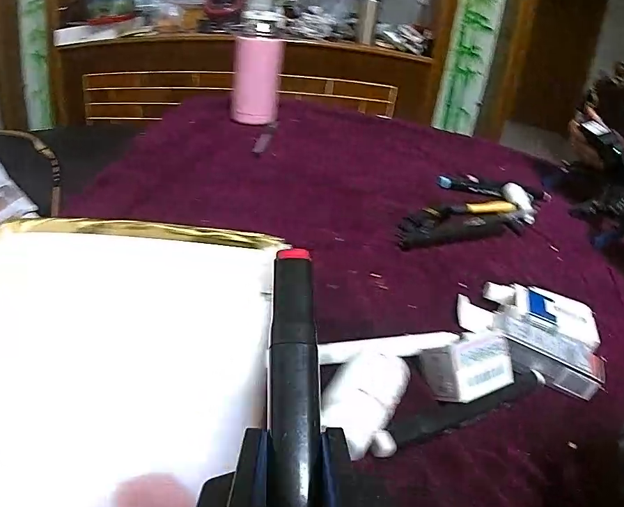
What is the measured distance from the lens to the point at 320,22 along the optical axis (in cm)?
116.3

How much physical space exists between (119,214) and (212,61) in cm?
95.5

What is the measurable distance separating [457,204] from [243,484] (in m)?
0.48

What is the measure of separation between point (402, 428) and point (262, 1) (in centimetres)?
141.9

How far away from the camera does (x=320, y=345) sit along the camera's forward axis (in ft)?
0.88

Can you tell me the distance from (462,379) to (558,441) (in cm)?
9.7

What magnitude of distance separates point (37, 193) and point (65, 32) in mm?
584

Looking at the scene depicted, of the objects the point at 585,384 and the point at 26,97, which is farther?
the point at 26,97

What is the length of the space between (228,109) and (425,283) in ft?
1.63

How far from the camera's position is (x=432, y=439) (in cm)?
22.3

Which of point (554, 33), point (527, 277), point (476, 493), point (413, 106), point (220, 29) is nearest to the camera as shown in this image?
point (476, 493)

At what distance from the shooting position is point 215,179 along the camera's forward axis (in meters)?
0.47

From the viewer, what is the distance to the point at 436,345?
27.4cm

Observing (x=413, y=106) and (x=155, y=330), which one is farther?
(x=413, y=106)

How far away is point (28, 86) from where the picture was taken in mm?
1303

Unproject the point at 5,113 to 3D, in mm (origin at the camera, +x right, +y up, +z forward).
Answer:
(-1108, 579, 1239)

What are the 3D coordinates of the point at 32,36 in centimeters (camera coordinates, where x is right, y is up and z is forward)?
(-99.5, 86.1, 119.1)

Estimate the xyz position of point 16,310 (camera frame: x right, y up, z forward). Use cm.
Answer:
(-21.2, -3.2, 25.3)

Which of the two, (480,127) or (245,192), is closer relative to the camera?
(245,192)

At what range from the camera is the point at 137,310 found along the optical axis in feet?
0.88

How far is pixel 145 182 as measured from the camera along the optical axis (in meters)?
0.44

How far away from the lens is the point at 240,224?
39.5 centimetres

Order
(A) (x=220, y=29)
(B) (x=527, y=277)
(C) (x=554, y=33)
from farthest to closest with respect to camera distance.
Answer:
(C) (x=554, y=33)
(A) (x=220, y=29)
(B) (x=527, y=277)
